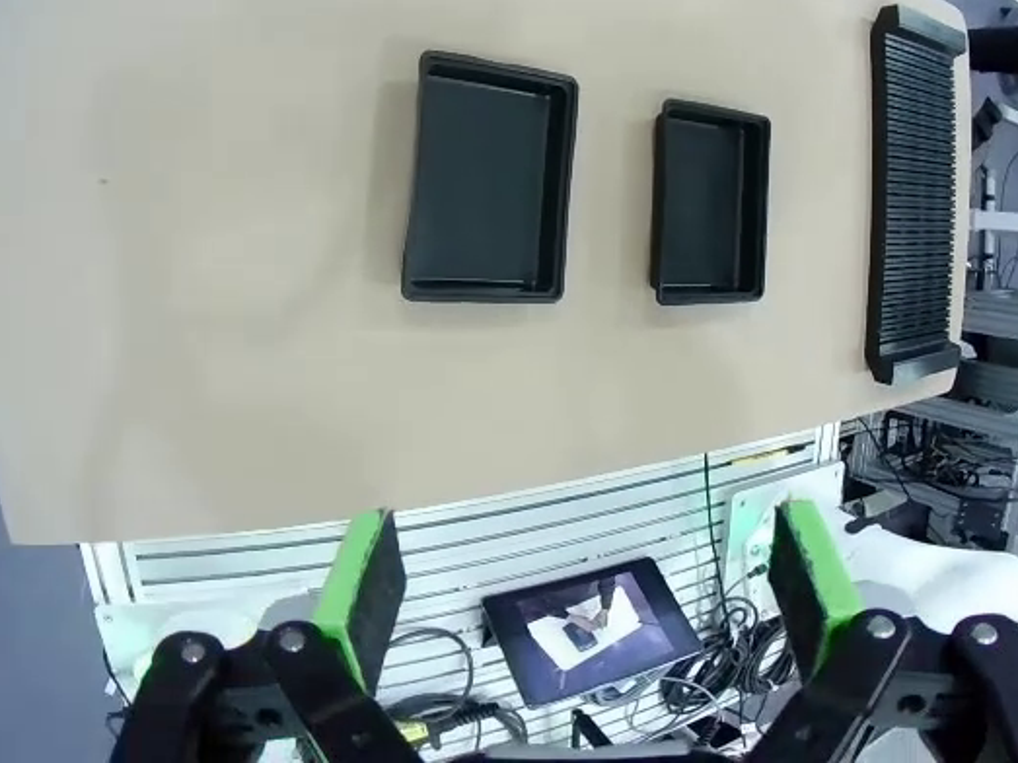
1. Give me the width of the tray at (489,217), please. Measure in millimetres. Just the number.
125
